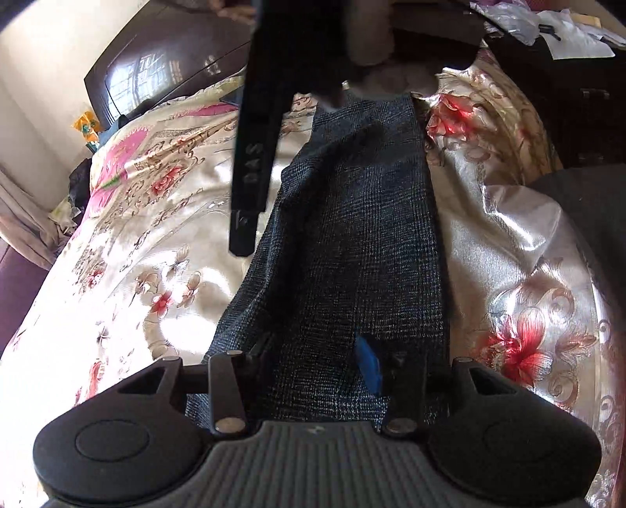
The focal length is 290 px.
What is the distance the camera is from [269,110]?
0.106 meters

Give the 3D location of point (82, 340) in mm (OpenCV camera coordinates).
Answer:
(-365, 110, 342)

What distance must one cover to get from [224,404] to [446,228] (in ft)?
0.584

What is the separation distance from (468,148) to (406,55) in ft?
0.449

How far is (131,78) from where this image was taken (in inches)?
34.32

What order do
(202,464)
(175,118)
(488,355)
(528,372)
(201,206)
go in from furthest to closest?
(175,118) → (201,206) → (488,355) → (528,372) → (202,464)

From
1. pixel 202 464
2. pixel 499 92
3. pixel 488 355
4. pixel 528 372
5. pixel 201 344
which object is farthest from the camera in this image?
pixel 499 92

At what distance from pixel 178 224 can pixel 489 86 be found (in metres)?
0.490

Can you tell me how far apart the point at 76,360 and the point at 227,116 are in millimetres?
594

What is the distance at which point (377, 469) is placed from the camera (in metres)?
0.045

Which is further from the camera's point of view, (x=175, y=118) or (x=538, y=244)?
(x=175, y=118)

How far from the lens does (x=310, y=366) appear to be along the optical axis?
16.4cm

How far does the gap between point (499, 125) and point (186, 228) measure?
0.411 meters

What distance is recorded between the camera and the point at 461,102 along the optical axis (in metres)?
0.256

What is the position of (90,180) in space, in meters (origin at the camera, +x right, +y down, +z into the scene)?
(-1.135, -0.456, 1.104)

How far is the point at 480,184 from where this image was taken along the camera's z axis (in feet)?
0.616

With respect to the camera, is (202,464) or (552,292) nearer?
(202,464)

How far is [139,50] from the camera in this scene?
0.768 m

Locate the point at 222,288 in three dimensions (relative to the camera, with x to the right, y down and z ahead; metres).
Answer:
(-0.085, 0.017, 0.261)

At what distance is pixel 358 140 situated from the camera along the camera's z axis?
29.5cm

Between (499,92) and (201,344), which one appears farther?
(499,92)

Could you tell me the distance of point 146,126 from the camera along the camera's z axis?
741 mm

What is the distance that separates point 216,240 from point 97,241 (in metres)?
0.504
